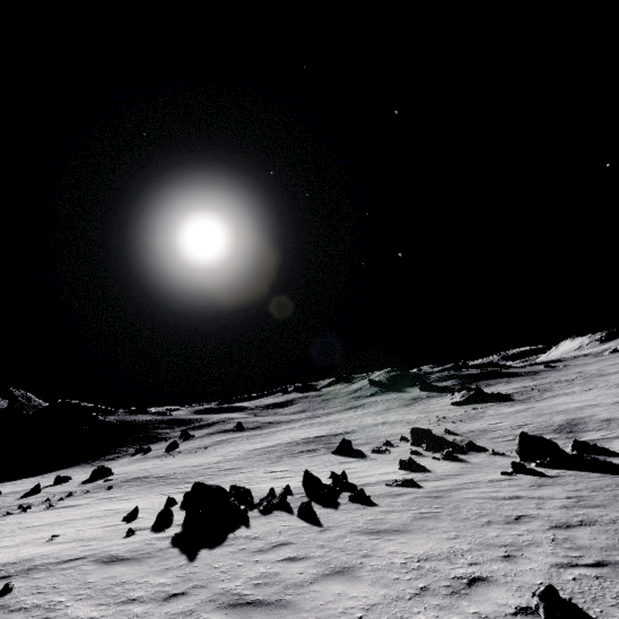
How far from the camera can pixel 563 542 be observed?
22.9 feet

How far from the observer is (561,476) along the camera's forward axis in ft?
43.0

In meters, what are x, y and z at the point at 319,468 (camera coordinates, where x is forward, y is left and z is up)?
(21.66, -0.55, -9.96)

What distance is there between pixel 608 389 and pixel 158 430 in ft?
256

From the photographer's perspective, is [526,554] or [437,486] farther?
[437,486]

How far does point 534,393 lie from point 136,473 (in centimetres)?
5073

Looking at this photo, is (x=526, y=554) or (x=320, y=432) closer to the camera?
(x=526, y=554)

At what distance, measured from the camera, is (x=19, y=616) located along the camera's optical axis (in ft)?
16.9

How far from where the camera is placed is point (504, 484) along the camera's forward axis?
12.7m

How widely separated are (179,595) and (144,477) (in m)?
27.6

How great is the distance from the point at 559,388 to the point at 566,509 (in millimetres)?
51416

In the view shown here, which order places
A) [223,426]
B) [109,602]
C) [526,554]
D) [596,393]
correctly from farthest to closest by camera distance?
[223,426], [596,393], [526,554], [109,602]

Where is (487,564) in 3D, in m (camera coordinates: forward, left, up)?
(6.16, -3.10, -4.52)

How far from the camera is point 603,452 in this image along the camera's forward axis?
640 inches

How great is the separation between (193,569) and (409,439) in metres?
25.4

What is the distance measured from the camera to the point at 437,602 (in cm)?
495

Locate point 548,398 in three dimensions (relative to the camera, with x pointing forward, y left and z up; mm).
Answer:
(43718, -28629, -11158)

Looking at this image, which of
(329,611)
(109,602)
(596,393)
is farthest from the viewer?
(596,393)

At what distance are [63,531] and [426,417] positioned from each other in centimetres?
3966

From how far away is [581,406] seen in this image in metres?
32.3

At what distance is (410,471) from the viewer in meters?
17.1

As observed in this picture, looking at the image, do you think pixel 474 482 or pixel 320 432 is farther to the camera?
pixel 320 432

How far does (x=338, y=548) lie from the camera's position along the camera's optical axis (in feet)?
24.2
